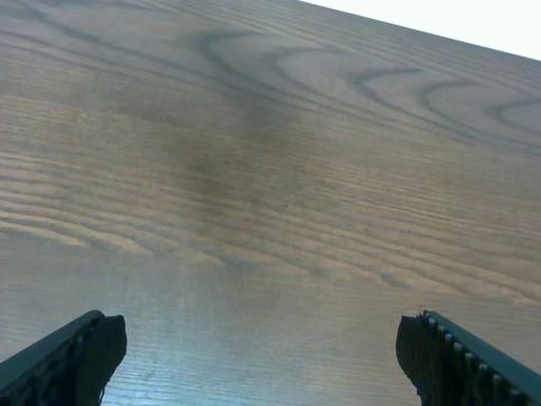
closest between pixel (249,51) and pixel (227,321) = pixel (227,321)
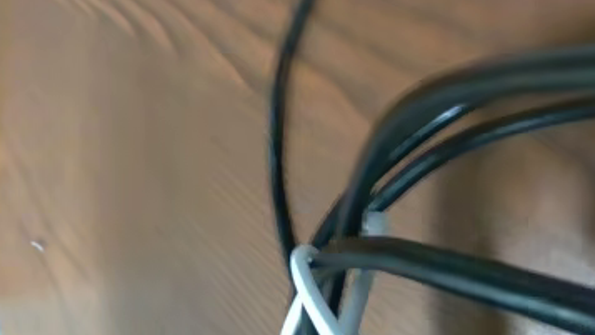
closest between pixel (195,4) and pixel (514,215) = pixel (514,215)
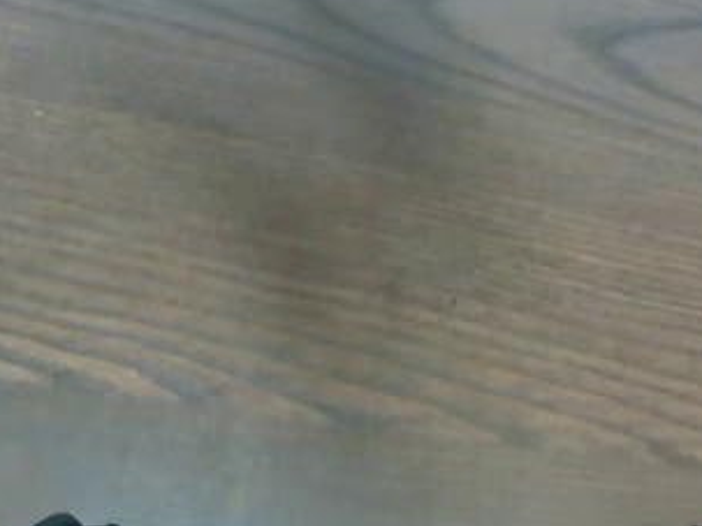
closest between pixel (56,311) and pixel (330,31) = pixel (56,311)
